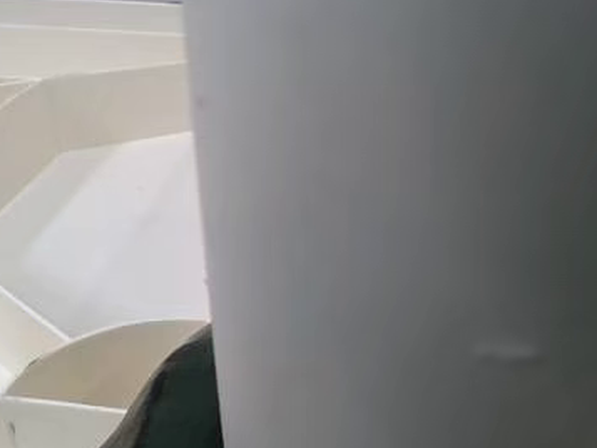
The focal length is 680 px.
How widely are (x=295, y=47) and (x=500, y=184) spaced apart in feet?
0.06

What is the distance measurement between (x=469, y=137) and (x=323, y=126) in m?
0.01

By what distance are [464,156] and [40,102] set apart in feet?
0.86

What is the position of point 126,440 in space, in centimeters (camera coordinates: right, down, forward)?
(-1.6, 2.0, 6.1)

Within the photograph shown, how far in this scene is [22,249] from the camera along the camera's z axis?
0.22 metres

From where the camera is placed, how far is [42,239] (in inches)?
9.01

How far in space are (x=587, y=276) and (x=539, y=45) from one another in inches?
0.69

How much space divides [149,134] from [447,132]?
260 millimetres

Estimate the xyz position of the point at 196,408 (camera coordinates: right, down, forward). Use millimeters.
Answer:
(-10, 17, 63)

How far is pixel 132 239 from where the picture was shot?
230 millimetres

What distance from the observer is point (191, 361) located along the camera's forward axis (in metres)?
0.07

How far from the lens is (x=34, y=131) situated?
0.895 feet

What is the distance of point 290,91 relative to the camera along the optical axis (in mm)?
49

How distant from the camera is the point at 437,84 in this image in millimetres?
46

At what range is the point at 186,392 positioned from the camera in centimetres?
6.4

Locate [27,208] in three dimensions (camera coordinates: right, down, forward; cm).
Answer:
(-9.6, -0.5, 24.5)

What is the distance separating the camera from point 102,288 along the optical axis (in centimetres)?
20.7
